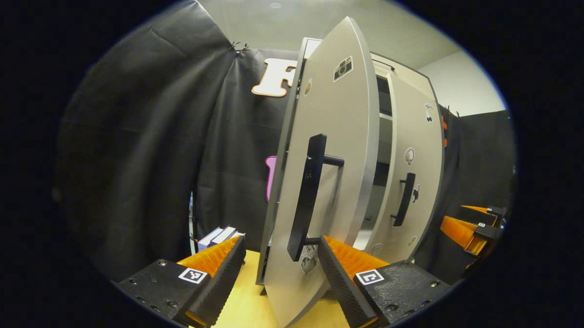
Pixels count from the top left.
Q1. Estimate the distance that separates the point at (203, 89) and the point at (262, 164).
1) 37.3 inches
2) 19.2 inches
A1. 2

Q2. Next, the distance between the point at (238, 179) and the point at (305, 86).
1) 45.7 inches
2) 21.6 inches
A2. 2

Q3. Given the point at (262, 164) and the point at (360, 185), return the one farther from the camera.
1) the point at (262, 164)
2) the point at (360, 185)
A3. 1

